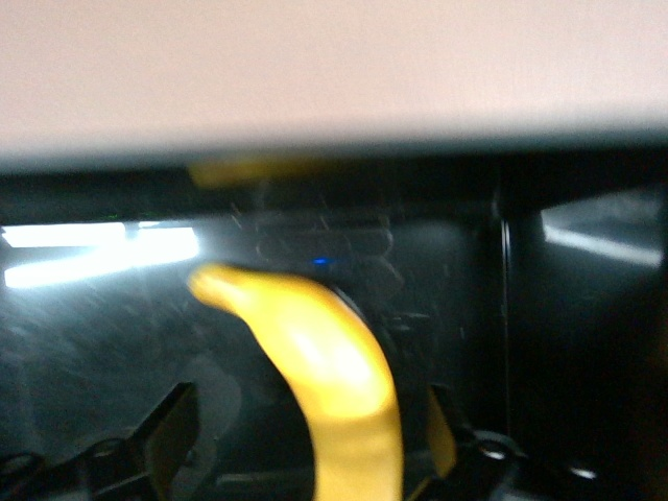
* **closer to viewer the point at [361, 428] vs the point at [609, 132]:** point at [609, 132]
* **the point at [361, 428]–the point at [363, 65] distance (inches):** 5
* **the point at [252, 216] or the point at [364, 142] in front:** point at [364, 142]
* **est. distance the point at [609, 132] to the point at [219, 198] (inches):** 6
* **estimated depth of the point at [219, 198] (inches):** 7
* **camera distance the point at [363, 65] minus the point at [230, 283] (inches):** -3
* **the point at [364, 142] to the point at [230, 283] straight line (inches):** 4
